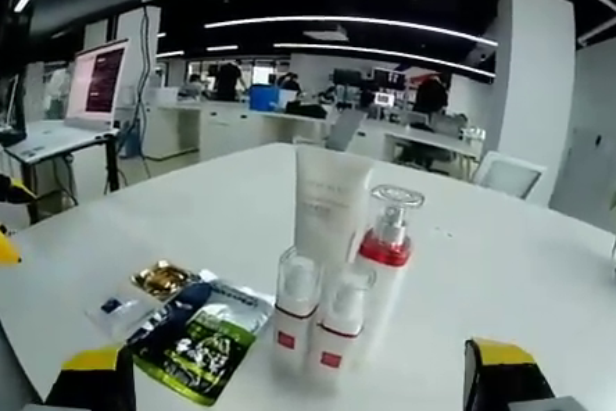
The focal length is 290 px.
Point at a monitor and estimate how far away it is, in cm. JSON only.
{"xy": [95, 90], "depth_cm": 60.6}
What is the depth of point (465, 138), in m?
3.734
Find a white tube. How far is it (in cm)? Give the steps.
Pixel: (332, 178)
Edge pixels: (295, 205), (366, 207)
Size in pixels = sqrt((366 - 295)**2 + (207 - 205)**2) = 71 px
Real size ~ 5.5 cm
Depth = focal length * real size / size in pixels = 290 * 5.5 / 71 = 22.5 cm
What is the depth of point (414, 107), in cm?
378.5
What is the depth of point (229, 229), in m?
0.491
